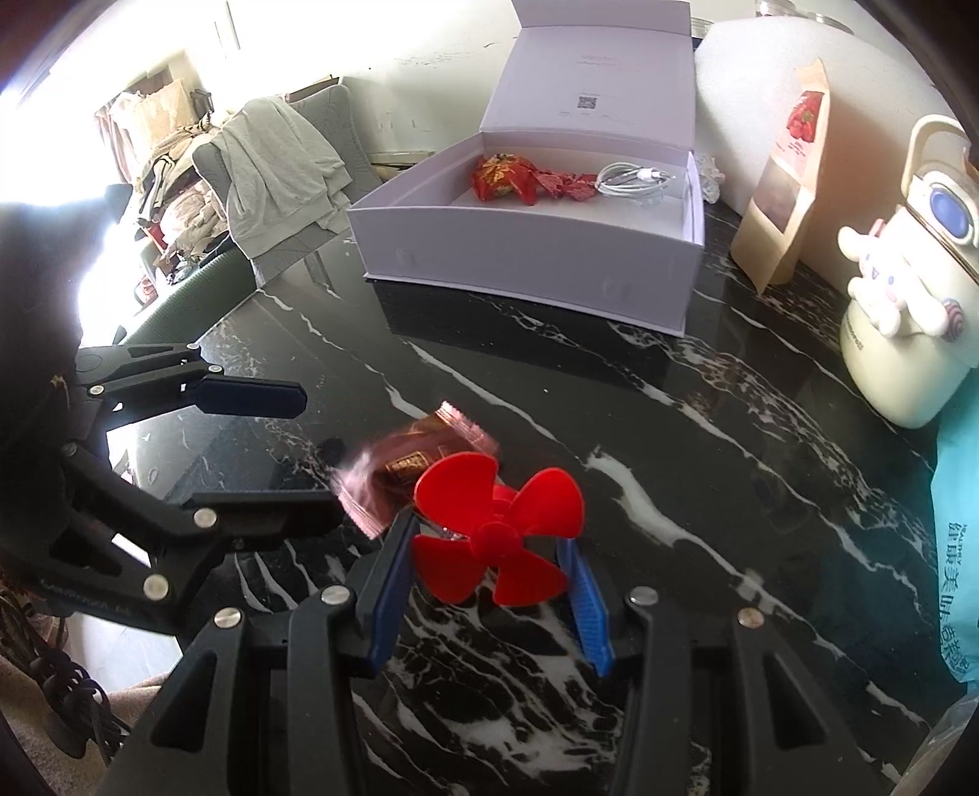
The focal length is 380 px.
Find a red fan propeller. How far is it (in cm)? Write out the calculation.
Location: (457, 493)
Endpoints: (442, 526), (579, 533)
Apparent size = sqrt((579 - 442)^2 + (533 - 526)^2) = 137 px
Real size: about 3.9 cm
Distance from the camera = focal length * real size / apparent size = 380 * 3.9 / 137 = 10.8 cm
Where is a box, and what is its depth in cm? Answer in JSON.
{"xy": [630, 266], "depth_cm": 16.9}
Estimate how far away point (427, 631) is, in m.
0.123
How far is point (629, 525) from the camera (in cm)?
13.6
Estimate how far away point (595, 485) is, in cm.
14.8
